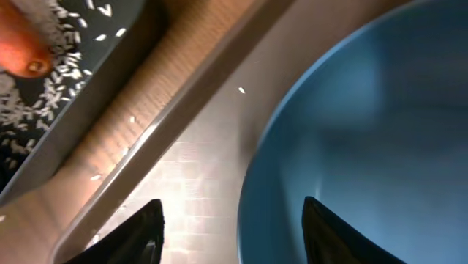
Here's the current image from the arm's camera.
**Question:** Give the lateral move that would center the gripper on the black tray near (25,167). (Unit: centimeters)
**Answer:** 11.7 centimeters left, approximately.

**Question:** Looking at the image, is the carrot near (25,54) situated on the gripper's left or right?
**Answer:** For the carrot near (25,54), it's left.

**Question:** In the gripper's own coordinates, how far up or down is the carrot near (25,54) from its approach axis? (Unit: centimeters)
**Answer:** It's 5.5 centimeters up.

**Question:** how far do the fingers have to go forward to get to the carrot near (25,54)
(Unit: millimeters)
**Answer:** Estimated 71 millimeters.

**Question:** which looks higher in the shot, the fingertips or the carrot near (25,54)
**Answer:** In the shot, the carrot near (25,54) appears higher than the fingertips.

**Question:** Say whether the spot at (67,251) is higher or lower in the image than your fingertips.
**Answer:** In the image, the spot at (67,251) appears lower than the fingertips.

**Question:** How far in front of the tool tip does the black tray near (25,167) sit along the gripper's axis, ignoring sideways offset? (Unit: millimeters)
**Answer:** That'd be 40 millimeters.

